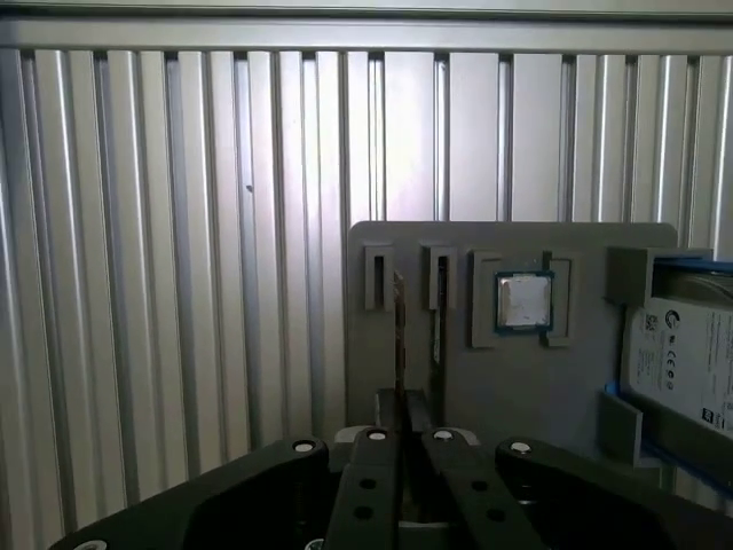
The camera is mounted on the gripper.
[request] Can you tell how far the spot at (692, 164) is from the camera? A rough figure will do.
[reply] It's roughly 28cm from the lens.
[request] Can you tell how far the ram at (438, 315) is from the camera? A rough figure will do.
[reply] It's roughly 27cm from the lens.
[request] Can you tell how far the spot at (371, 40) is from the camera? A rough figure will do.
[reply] It's roughly 26cm from the lens.
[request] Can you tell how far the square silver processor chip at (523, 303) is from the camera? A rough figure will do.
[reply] It's roughly 26cm from the lens.
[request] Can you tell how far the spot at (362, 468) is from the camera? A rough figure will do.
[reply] It's roughly 9cm from the lens.
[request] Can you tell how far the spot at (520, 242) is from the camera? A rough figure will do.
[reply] It's roughly 27cm from the lens.
